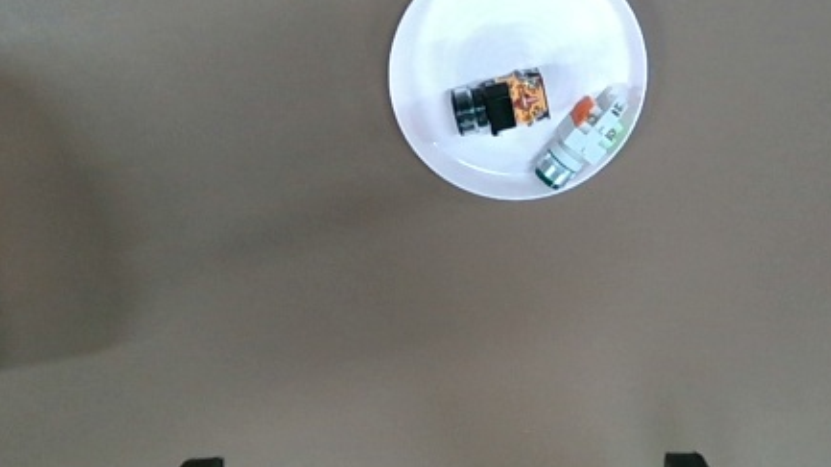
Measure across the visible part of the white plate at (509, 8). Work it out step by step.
Actual span ≈ 18.5 cm
Edges: (390, 73), (645, 73)
Span in pixels = 645 − 390 = 255 px
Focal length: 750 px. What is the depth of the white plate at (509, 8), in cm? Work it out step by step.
Distance = focal length × actual span ÷ span in pixels = 750 × 18.5 ÷ 255 = 54.4 cm
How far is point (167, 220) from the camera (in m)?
0.586
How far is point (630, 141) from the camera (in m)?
0.573
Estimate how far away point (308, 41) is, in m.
0.536
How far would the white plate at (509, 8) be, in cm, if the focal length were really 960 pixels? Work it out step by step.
Distance = focal length × actual span ÷ span in pixels = 960 × 18.5 ÷ 255 = 69.6 cm
